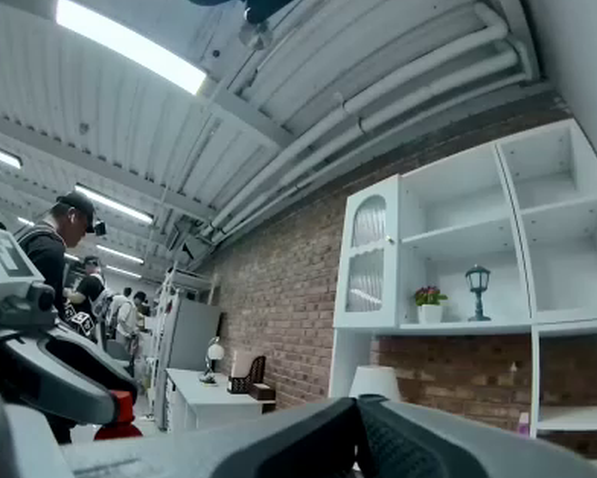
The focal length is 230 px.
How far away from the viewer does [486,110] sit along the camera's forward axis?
1.053m

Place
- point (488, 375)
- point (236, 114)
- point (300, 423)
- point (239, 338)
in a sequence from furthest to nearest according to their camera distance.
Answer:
point (239, 338)
point (236, 114)
point (488, 375)
point (300, 423)

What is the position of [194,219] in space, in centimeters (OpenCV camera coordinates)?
(-180.2, -35.4, 403.7)

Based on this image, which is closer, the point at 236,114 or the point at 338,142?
the point at 338,142

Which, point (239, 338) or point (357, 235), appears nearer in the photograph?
point (357, 235)

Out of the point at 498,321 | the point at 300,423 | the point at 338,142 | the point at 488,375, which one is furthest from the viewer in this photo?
the point at 338,142

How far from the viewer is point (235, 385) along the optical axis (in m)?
1.570

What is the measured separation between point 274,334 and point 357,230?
1.212 metres

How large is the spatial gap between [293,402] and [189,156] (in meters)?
2.714

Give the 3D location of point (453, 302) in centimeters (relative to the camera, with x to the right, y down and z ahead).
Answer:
(60.2, 23.8, 74.4)

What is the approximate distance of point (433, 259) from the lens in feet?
2.795

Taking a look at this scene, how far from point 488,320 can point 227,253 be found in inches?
139.89

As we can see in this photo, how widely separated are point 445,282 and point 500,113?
1111 mm

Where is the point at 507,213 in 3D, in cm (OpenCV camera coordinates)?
(61.2, -10.3, 51.4)

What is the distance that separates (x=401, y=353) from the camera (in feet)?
2.938

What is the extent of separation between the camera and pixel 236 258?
10.494ft

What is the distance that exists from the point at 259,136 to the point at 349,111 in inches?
34.86

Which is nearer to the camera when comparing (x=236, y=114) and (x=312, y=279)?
(x=312, y=279)

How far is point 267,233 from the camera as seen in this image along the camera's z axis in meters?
2.673

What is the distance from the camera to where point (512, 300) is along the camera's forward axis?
561 millimetres

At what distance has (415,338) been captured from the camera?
87.5 cm

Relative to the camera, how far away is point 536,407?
25.4 cm

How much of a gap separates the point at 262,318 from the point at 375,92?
1.931 m
